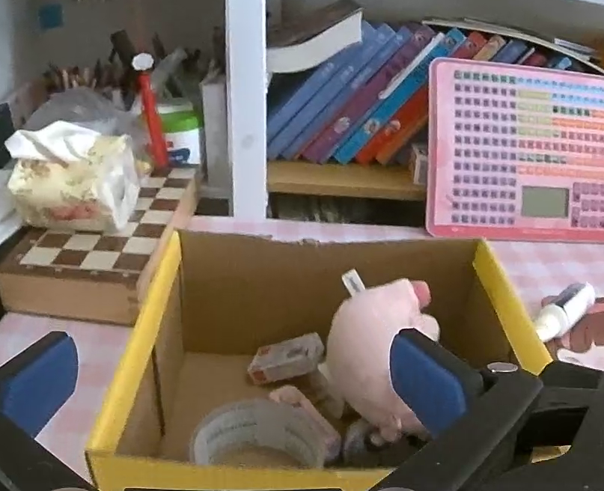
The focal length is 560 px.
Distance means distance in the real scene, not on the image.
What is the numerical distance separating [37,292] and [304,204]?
0.382 metres

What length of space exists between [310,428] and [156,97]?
0.579m

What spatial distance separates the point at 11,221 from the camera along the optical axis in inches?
21.59

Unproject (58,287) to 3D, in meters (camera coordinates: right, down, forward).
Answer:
(-0.220, 0.041, 0.477)

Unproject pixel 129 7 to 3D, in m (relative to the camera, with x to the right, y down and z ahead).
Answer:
(-0.285, -0.400, 0.850)

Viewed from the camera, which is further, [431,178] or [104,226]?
[431,178]

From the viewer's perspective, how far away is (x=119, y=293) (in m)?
0.477

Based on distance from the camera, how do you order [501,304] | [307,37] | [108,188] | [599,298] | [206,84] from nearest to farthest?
1. [501,304]
2. [108,188]
3. [599,298]
4. [307,37]
5. [206,84]

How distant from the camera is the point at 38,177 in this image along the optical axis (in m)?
0.509

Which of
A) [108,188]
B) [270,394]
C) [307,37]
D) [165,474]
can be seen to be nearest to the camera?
[165,474]

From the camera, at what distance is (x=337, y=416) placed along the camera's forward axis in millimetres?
406

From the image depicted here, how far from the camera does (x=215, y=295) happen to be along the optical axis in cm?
43.7

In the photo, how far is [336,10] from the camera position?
694mm

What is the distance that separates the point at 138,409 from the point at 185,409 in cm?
11.7

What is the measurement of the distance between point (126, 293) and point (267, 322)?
0.428ft

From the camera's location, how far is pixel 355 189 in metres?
0.707

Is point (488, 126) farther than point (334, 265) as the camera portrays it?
Yes

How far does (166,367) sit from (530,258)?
0.456 m

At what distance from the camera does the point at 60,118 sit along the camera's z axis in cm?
65.3

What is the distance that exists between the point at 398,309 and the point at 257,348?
146mm

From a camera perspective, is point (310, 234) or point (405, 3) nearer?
point (310, 234)

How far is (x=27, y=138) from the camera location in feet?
1.695

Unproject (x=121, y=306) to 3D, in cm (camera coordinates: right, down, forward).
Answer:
(-16.1, 5.6, 48.3)
